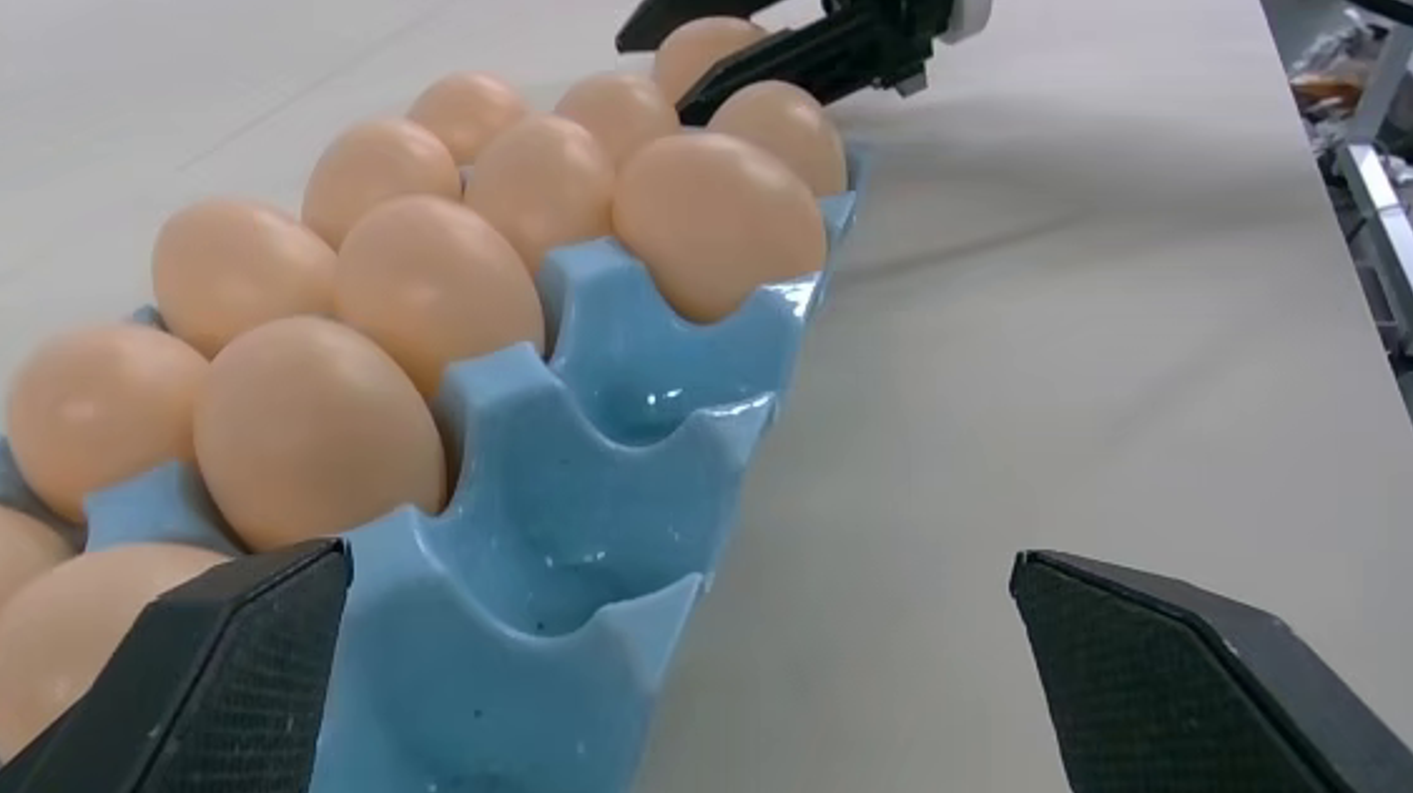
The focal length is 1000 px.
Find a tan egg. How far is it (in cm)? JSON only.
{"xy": [719, 217], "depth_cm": 21.5}
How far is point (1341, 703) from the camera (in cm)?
6.6
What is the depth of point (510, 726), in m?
0.15
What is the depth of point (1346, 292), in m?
0.26
